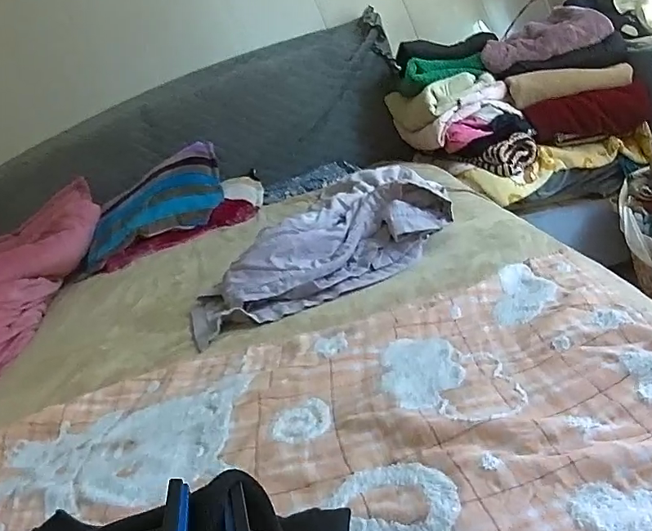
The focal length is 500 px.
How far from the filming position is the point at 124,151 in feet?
6.534

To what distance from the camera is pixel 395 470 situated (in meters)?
0.377

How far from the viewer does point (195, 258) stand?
1.386 meters

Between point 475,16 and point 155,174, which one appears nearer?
point 155,174

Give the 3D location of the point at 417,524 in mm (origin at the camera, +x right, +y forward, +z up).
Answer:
(72, 315, -174)

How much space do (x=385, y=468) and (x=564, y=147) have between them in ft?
4.739

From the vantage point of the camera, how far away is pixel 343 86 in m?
1.975

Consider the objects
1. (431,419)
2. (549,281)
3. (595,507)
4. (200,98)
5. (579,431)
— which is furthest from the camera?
(200,98)

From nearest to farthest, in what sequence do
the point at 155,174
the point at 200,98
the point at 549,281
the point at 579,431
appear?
the point at 579,431 < the point at 549,281 < the point at 155,174 < the point at 200,98

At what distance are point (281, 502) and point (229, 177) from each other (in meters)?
1.743

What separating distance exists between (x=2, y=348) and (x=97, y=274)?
0.703 m

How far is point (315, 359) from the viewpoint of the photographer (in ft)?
1.956

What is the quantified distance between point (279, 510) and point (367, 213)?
0.611 meters

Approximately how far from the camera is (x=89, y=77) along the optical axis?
2.071 meters

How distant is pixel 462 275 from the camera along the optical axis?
73.5cm

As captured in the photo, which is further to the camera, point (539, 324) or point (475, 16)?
point (475, 16)

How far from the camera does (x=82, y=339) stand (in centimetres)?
101.0

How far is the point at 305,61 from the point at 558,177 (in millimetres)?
1088

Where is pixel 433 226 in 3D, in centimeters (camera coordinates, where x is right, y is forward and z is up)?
(18.4, 84.7, 7.1)

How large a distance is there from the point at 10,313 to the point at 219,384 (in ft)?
3.051

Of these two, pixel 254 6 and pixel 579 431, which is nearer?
pixel 579 431

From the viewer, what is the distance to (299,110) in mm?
1981

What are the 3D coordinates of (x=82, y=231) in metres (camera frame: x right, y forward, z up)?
(-0.889, 1.709, 0.155)
